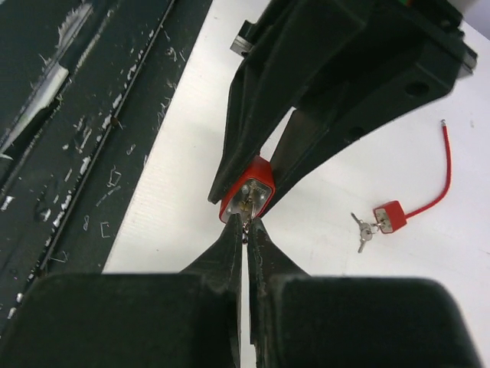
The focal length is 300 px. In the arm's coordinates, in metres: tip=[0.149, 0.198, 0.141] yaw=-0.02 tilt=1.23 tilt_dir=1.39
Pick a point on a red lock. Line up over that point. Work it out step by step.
Red lock: at (254, 187)
Where the gripper would land: (184, 253)
Error right in the picture ≈ 0.003 m
Error up in the picture ≈ 0.019 m
Picture right, in the arm's axes = (cos(yaw), sin(yaw)) = (cos(-0.02), sin(-0.02)) = (1.000, -0.020)
Picture up, in the arm's axes = (-sin(yaw), cos(yaw)) = (0.020, 1.000)
Move = error right × picture right + error up × picture up = 0.003 × (1.000, -0.020) + 0.019 × (0.020, 1.000) = (0.003, 0.019) m
Target = tip + move = (0.149, 0.198) + (0.003, 0.019) = (0.152, 0.217) m
Length of the move = √(0.003² + 0.019²) = 0.019 m
Already lined up (within 0.02 m)? 0.019 < 0.02, so yes
